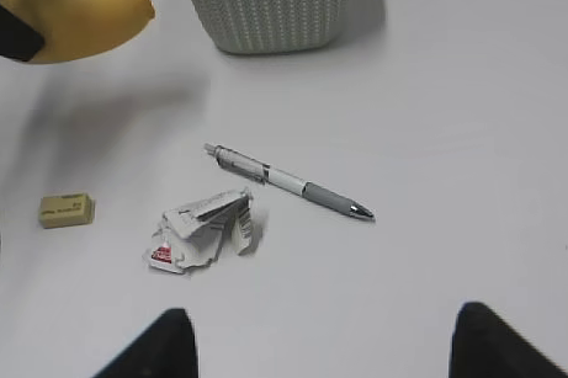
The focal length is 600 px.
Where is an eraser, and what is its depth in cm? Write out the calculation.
Pixel: (70, 209)
Edges: (64, 195), (67, 225)
Apparent size = √((67 − 64)² + (225 − 195)²) = 30 px
Actual size ≈ 2.2 cm
Distance from the camera = focal length × actual size / apparent size = 600 × 2.2 / 30 = 44.0 cm
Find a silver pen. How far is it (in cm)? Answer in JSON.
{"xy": [232, 160], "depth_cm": 45.4}
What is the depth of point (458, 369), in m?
0.114
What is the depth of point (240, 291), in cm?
39.2
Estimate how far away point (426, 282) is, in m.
0.389
